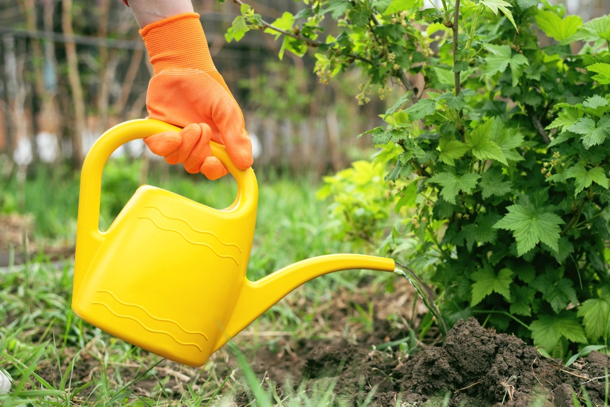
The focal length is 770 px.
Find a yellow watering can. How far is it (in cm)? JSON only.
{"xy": [177, 262], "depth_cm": 84.8}
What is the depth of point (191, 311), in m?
0.86
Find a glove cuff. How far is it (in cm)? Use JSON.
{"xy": [177, 44], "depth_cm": 91.3}
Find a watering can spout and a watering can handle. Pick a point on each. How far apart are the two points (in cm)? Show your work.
Watering can spout: pixel (289, 282), depth ≈ 91.9 cm
Watering can handle: pixel (132, 134), depth ≈ 86.3 cm
Offset in the image plane ≈ 24.6 cm
Depth offset = 91.9 − 86.3 = 5.6 cm
Straight-line distance = √(offset in the image plane² + depth offset²) = √(24.6² + 5.6²) = 25.2 cm
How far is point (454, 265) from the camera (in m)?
1.03
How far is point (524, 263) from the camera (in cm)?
100.5
